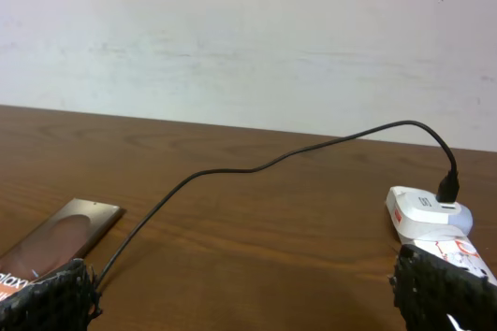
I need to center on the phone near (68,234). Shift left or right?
left

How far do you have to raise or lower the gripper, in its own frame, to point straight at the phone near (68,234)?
13.4 cm down

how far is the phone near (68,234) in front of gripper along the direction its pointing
19.9 cm

